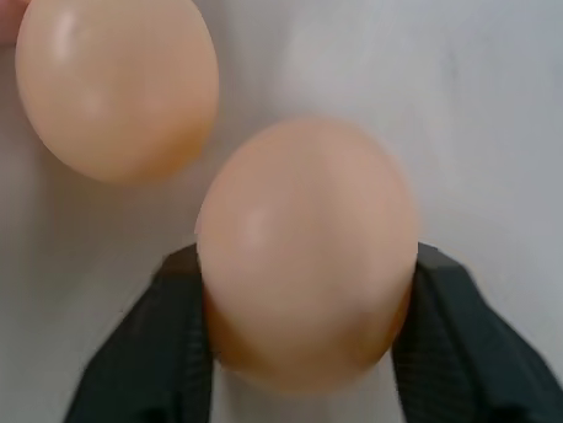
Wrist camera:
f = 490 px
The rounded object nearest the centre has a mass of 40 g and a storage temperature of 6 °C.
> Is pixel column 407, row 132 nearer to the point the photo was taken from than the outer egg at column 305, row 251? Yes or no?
No
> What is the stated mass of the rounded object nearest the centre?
40 g
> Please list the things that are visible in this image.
Two eggs, black gripper fingers, pale surface
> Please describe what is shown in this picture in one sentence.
Two light brown eggs are seen against a pale grey surface, with one of them positioned between two black gripper fingers.
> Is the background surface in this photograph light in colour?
Yes, it is light in colour.
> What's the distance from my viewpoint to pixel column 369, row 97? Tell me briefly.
Roughly 13.1 cm from the viewpoint.
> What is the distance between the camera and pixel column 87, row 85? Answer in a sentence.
I'd say 8.7 cm.
